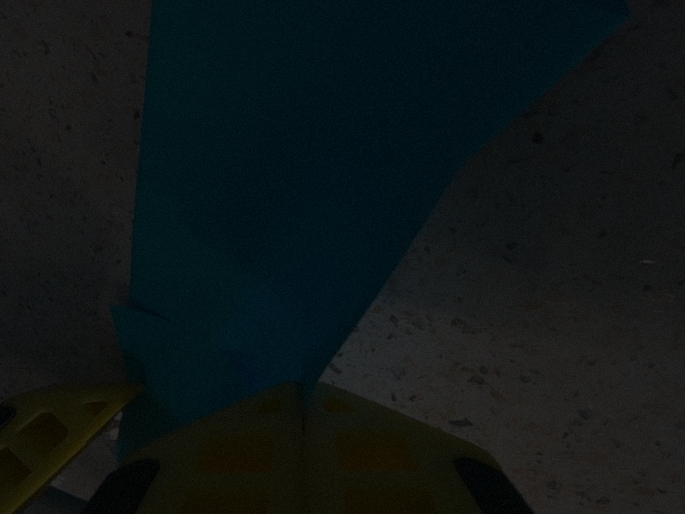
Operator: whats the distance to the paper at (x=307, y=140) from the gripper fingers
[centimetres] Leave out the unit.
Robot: 5.5
